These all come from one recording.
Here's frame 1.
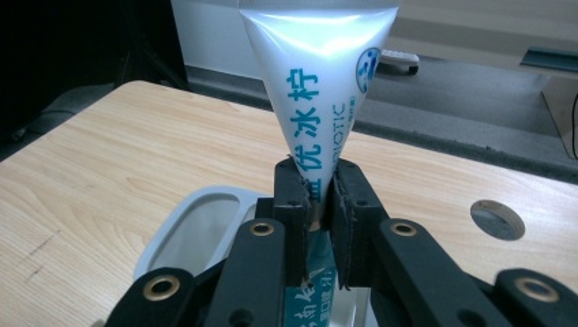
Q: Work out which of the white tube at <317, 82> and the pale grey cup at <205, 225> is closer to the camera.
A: white tube
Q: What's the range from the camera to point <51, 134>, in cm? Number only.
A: 39.0
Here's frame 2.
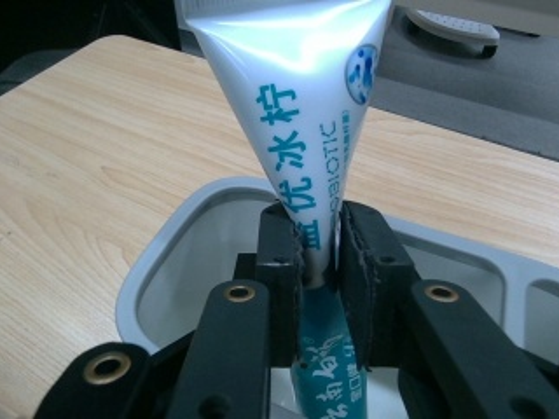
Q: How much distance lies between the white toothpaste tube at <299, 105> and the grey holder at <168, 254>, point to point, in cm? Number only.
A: 8.1
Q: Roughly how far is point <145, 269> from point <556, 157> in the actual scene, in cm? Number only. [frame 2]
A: 140.5
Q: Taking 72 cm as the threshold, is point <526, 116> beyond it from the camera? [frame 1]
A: Yep.
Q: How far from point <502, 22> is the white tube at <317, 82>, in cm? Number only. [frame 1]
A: 127.5
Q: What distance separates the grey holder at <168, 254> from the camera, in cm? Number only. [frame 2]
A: 13.3
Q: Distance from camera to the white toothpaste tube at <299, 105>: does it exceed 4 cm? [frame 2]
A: Yep.
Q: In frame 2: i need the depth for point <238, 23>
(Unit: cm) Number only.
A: 7.2
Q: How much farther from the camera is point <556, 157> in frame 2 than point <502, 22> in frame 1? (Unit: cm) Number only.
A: 16.3
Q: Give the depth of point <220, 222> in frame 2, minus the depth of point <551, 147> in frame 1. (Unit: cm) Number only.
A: -110.3
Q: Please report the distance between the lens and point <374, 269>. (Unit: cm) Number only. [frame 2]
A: 7.4
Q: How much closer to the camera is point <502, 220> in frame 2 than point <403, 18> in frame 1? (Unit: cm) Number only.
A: 83.2
